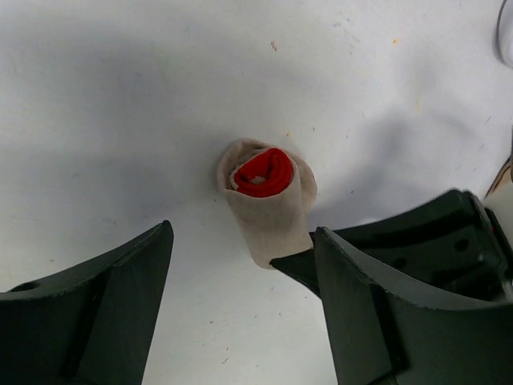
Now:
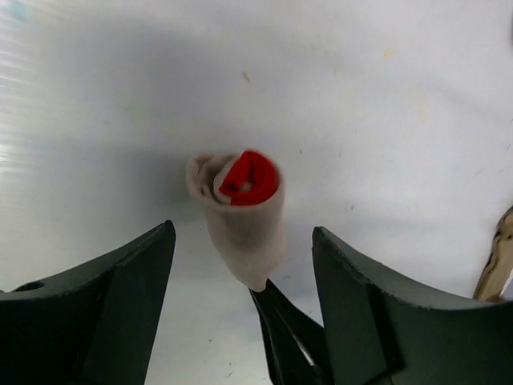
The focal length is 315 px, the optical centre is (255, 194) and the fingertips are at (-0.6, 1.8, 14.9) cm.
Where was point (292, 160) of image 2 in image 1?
[306, 136]
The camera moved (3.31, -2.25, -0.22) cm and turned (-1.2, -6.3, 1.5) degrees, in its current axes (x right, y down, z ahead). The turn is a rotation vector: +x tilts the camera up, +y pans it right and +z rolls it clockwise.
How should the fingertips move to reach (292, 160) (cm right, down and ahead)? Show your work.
Match in image 1: (306, 136)
Lens distortion: small
Corrected for the turn = (306, 136) rotated by (1.2, 6.3, -1.5) degrees = (341, 126)
Shift in x = 341 - 292 = 49 px
Pixels from centre = 341 - 255 = 86 px
Depth = (focal length * move right - pixels from centre * move ahead) / shift = (315 * 3.31 - 86 * (-0.22)) / 49 = (1042.65 - (-18.92)) / 49 = 1061.57 / 49 = 21.7 cm
Right of the camera = (x - centre x) * depth / focal length = (292 - 255) * 21.7 / 315 = 2.5 cm
Down from the camera = (y - centre y) * depth / focal length = (160 - 194) * 21.7 / 315 = -2.3 cm
From the fingertips = (right, down, depth) - fingertips = (2.5, -2.3, 21.7) - (-0.6, 1.8, 14.9) = (3.1, -4.1, 6.8) cm
Is that point where the fingertips would close? no
